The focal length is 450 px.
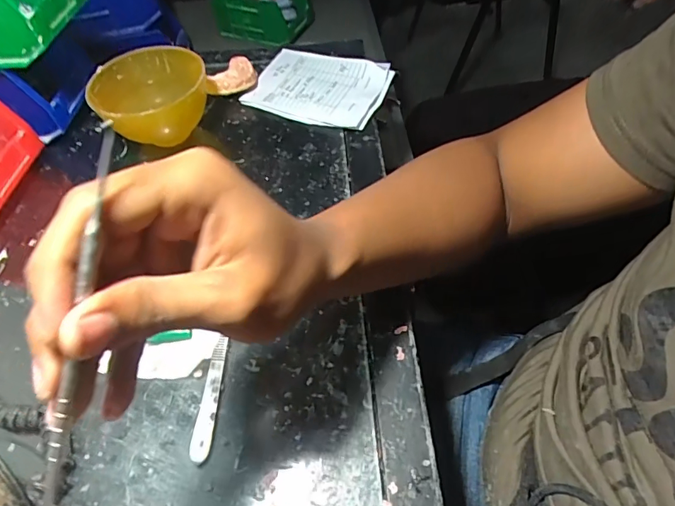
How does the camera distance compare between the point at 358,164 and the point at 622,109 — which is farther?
the point at 358,164

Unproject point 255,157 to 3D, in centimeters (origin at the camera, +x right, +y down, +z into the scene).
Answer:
(-8.2, -9.5, 44.5)

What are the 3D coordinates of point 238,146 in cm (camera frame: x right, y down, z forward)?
(-10.2, -10.9, 45.9)

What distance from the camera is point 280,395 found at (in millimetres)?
308

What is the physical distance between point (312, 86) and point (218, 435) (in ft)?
1.228

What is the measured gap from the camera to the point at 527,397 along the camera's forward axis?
1.248ft

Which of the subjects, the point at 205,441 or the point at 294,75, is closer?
the point at 205,441

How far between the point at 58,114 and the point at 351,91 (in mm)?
299

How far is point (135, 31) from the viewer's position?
2.249ft

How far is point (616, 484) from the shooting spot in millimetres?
270

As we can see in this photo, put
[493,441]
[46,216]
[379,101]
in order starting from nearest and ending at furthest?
[493,441], [46,216], [379,101]

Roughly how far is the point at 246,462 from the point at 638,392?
24.2 cm

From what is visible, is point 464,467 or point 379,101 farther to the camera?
point 379,101

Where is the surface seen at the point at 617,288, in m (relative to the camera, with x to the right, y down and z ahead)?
(0.211, 0.027, 0.341)

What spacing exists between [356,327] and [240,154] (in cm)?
22.5

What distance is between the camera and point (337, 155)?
1.455 feet

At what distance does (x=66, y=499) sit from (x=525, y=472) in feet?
1.053

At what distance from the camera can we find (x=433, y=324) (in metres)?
0.779

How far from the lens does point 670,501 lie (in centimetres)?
24.9

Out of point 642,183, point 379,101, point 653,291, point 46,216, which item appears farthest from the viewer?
point 379,101

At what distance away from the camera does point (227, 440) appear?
0.961ft

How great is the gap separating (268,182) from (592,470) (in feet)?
1.110

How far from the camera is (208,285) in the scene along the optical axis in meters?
0.176
